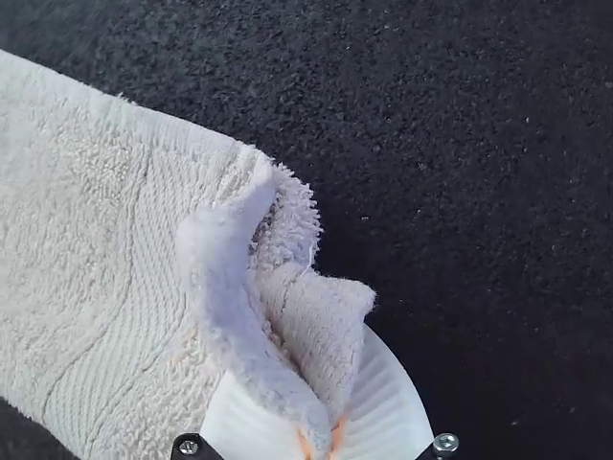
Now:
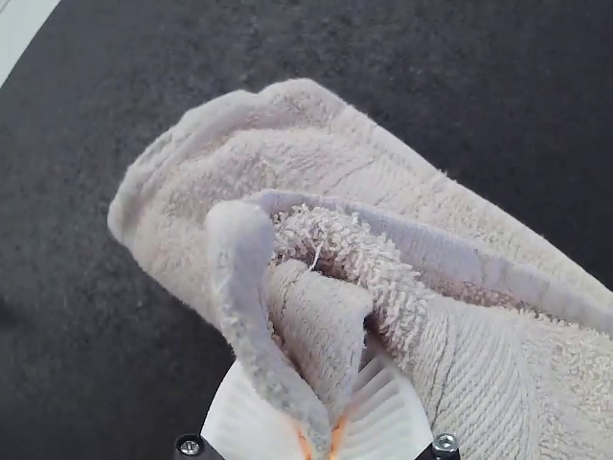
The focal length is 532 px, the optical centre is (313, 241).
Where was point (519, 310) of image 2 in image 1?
out of view
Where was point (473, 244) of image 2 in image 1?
out of view
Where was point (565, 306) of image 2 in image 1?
out of view
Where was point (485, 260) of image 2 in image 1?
out of view
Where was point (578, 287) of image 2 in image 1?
out of view
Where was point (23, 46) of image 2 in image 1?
out of view
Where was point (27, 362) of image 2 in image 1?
out of view
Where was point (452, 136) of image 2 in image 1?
out of view
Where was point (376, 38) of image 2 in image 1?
out of view
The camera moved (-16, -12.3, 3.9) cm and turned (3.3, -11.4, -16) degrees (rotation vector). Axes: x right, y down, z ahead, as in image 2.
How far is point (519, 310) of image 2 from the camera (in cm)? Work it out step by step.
Match in image 1: out of view, so can't triangulate
Estimated depth ≈ 15.7 cm
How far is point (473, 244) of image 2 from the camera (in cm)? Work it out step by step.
Match in image 1: out of view, so can't triangulate
Estimated depth ≈ 16.5 cm
